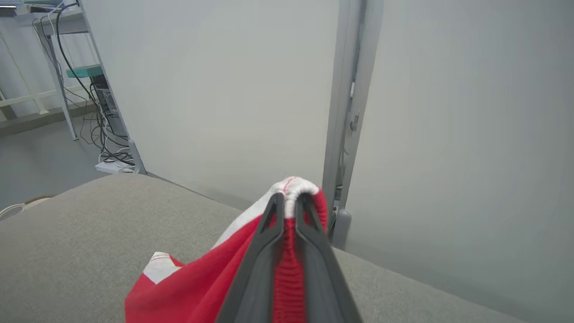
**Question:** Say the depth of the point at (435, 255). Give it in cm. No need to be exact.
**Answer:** 52

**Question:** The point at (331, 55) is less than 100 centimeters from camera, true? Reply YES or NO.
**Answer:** YES

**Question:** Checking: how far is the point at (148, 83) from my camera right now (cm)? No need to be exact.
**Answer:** 79

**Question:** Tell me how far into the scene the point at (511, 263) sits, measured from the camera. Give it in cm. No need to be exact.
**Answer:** 44

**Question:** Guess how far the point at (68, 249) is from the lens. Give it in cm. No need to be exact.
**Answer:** 33

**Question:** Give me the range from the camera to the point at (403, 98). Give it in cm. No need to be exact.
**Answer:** 42

